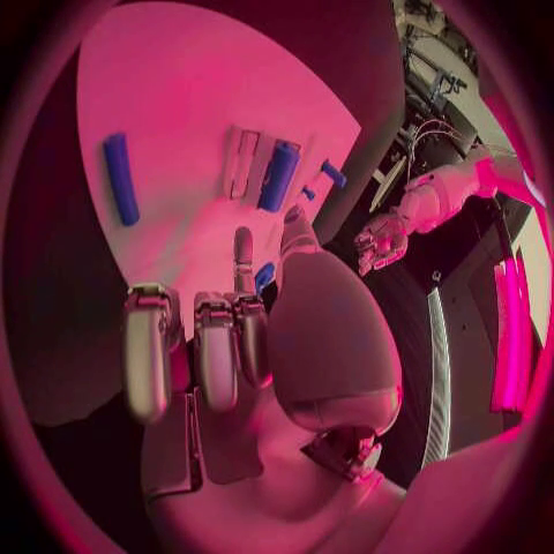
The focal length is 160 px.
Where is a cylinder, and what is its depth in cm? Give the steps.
Location: (277, 176)
Opposite edges: (267, 172), (290, 181)
Size in pixels = √((290 - 267)² + (181 - 172)²) = 25 px
Physical size ≈ 2.4 cm
Depth = focal length · physical size / size in pixels = 160 · 2.4 / 25 = 15.4 cm
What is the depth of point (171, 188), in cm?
10.1
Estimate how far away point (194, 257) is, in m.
0.172
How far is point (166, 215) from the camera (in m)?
0.112
